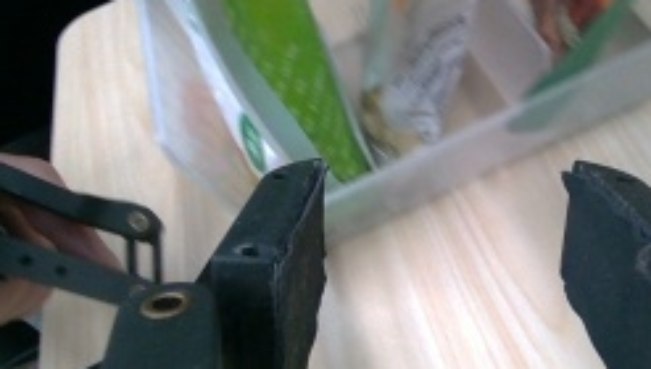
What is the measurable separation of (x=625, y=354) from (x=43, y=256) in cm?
15.5

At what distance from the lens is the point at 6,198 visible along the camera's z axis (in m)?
0.182

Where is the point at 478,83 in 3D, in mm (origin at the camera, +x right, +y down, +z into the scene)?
(81, -54, 294)

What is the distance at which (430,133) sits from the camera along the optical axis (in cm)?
23.8

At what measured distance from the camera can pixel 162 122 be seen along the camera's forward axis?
8.80 inches

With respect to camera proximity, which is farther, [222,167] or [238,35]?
[222,167]

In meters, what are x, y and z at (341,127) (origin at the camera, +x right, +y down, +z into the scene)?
(0.007, -0.023, 0.228)

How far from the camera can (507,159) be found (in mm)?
260

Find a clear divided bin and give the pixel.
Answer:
(607, 83)

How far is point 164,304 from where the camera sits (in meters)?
0.072

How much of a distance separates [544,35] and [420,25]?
8.2 cm

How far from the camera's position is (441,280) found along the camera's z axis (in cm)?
25.0

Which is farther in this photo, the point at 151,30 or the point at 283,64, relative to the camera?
the point at 151,30

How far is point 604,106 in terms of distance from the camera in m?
0.245

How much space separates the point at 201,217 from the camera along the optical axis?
1.027ft

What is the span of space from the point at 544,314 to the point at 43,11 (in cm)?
100.2

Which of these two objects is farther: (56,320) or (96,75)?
(96,75)

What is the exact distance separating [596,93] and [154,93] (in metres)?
0.182
